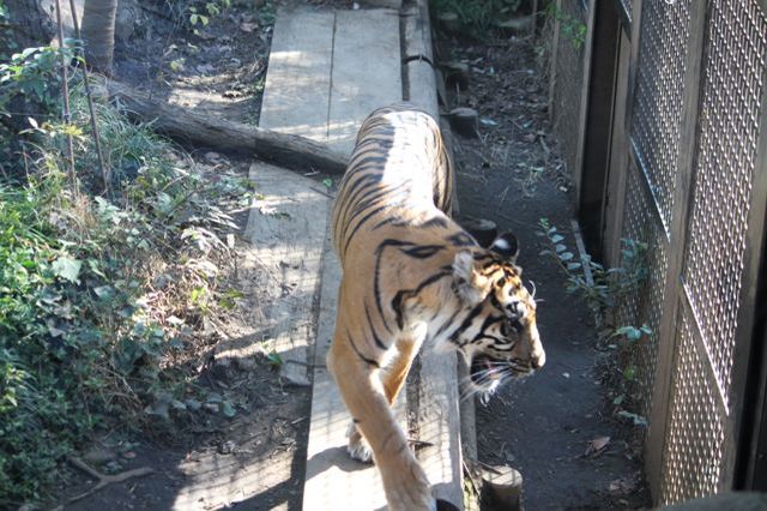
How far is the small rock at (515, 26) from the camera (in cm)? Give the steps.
Edge pixels: (499, 27), (533, 23)
Actual size ≈ 30.5 cm
Apparent size = √((533 - 499)² + (27 - 23)²) = 34 px
Focal length ≈ 1160 px
Distance from the camera = focal length · actual size / apparent size = 1160 · 30.5 / 34 = 1040.6 cm
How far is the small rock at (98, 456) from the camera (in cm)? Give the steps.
Edge pixels: (85, 451), (115, 459)
Actual size ≈ 12.4 cm
Apparent size = √((115 - 85)² + (459 - 451)²) = 31 px
Distance from the camera = focal length · actual size / apparent size = 1160 · 12.4 / 31 = 464.0 cm
